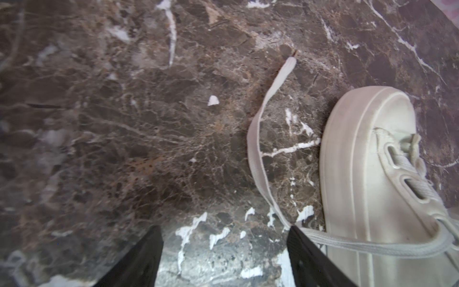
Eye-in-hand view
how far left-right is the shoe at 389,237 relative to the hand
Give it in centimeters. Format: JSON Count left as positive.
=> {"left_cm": -14.6}
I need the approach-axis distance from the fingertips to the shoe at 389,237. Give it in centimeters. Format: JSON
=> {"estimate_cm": 2.7}
